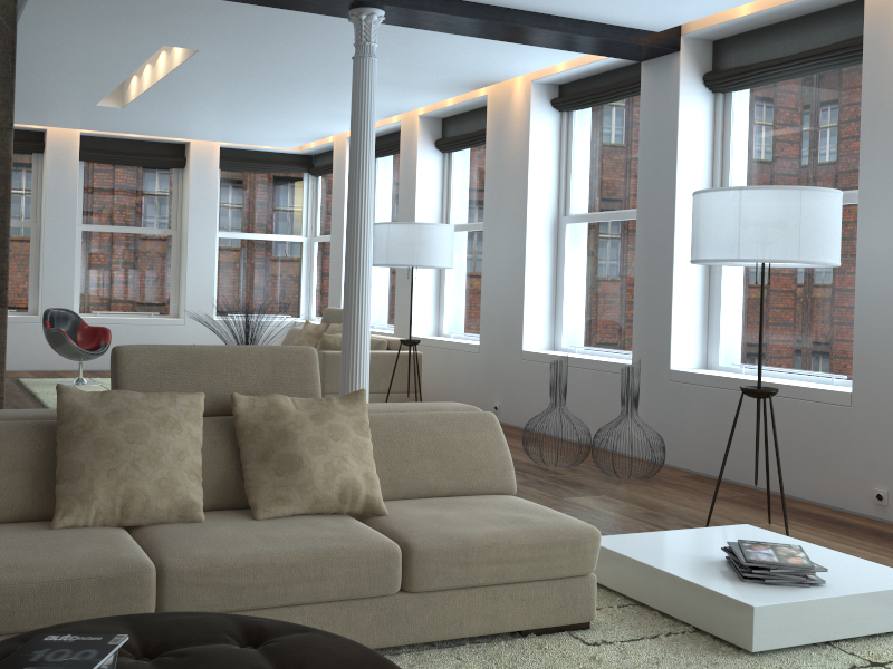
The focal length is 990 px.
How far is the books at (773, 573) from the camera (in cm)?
360.5
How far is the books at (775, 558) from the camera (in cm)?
360.5
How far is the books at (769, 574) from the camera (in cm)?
360.5
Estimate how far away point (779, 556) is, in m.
3.60
